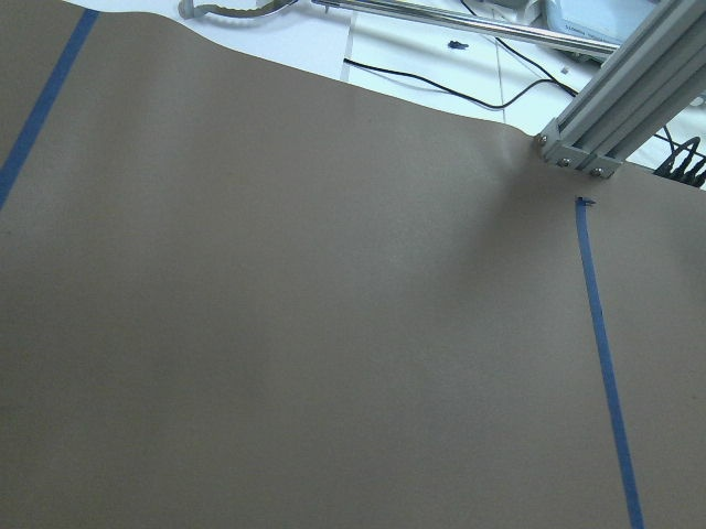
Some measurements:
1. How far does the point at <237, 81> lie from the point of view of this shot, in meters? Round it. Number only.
0.38
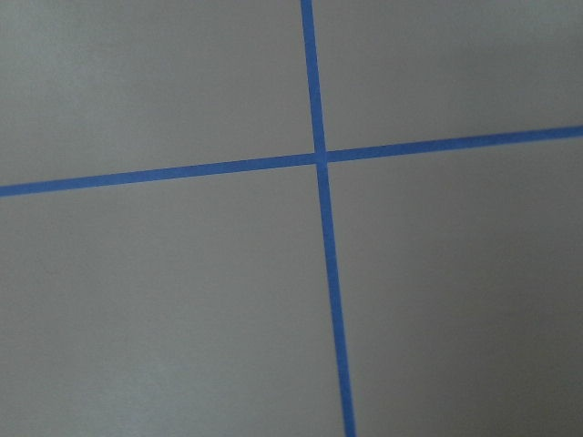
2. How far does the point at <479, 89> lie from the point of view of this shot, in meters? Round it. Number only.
0.37
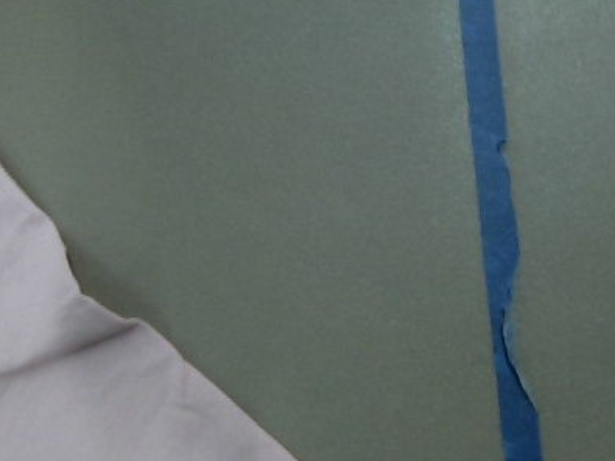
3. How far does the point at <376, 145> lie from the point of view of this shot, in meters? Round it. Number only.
0.20
